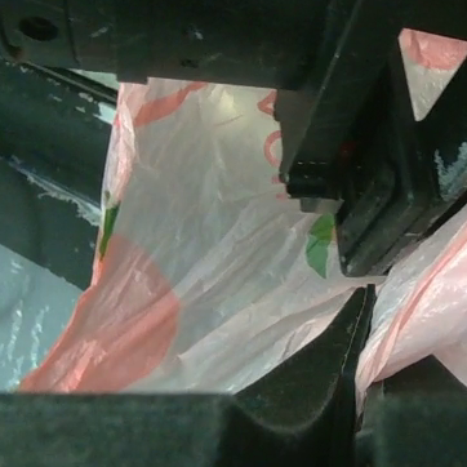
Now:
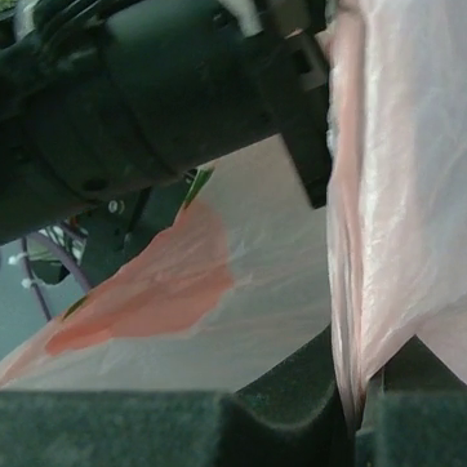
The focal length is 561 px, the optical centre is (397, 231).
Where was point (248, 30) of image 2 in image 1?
moved
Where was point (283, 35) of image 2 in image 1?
moved
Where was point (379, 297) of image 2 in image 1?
moved
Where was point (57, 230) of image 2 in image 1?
out of view
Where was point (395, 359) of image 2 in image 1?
on the gripper
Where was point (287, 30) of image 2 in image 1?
moved
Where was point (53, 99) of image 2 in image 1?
out of view
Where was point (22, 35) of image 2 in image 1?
out of view
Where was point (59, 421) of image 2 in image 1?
on the gripper
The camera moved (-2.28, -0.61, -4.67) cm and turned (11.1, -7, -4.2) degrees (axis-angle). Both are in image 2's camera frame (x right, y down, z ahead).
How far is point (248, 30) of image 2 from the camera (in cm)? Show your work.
Match in image 1: it moved, so can't triangulate
Estimated depth ≈ 12.8 cm
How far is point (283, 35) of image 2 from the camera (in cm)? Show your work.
Match in image 1: it moved, so can't triangulate
Estimated depth ≈ 12.9 cm
